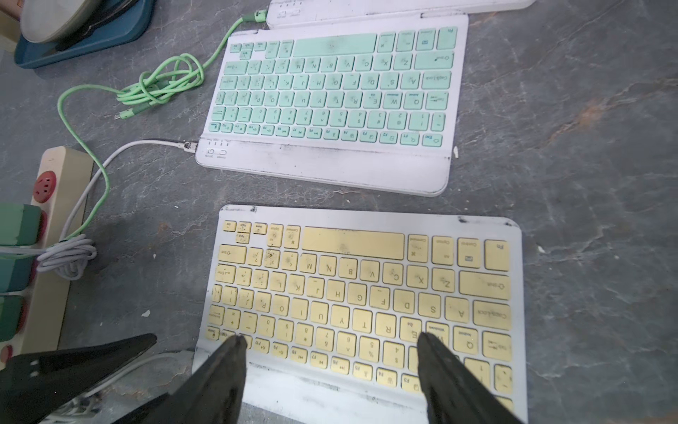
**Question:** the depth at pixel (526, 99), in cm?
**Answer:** 17.2

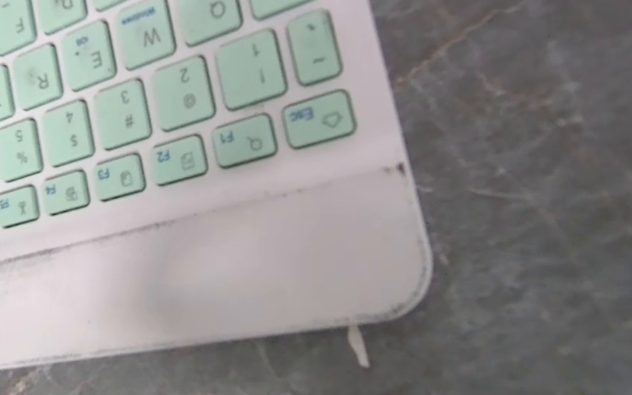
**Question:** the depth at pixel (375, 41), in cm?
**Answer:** 11.1

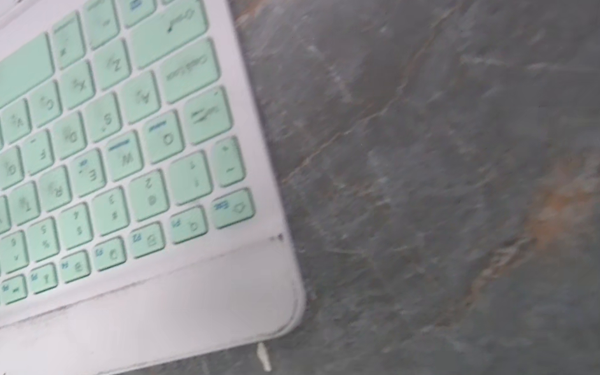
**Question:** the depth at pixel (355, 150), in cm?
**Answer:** 14.0

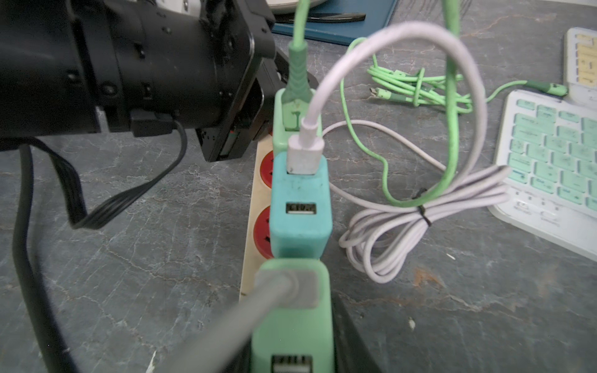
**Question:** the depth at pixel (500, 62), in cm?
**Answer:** 24.3

